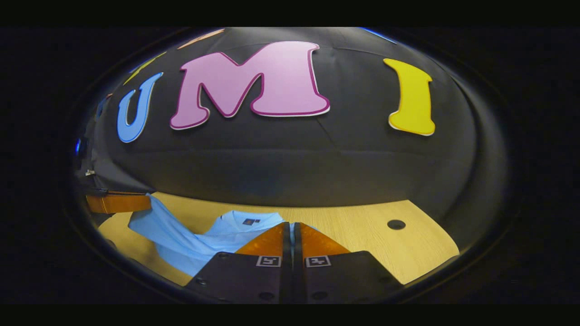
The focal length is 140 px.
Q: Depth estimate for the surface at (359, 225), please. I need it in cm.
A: It's 33.0 centimetres away.
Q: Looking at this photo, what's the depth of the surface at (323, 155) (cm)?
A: Around 29.6 centimetres.
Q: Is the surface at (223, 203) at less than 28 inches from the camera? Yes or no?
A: yes
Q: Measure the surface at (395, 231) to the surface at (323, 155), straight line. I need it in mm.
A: roughly 328 millimetres
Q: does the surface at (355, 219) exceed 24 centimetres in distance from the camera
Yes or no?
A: yes
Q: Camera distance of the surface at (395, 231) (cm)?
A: That's 25.9 centimetres.
